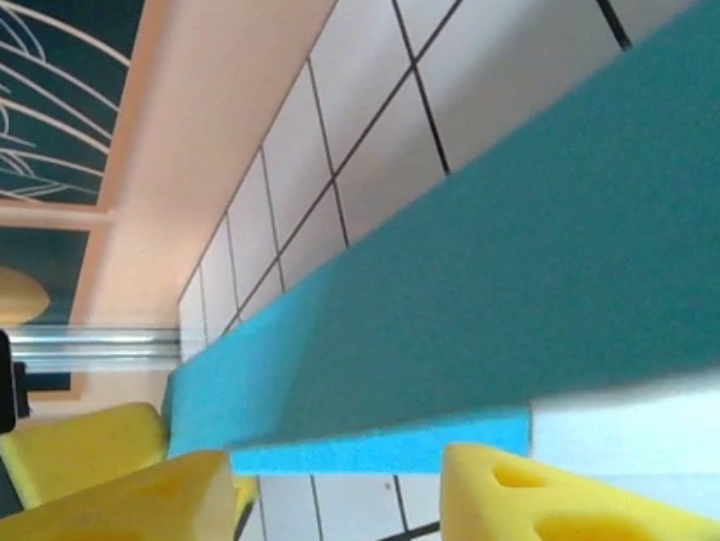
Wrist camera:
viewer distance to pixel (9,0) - 36.4 centimeters
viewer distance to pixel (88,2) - 37.6 centimeters
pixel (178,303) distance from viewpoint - 76.7 centimeters
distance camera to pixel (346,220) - 39.3 centimeters
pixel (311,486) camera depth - 42.4 centimeters
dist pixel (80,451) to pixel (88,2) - 29.9 centimeters
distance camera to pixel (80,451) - 17.2 centimeters
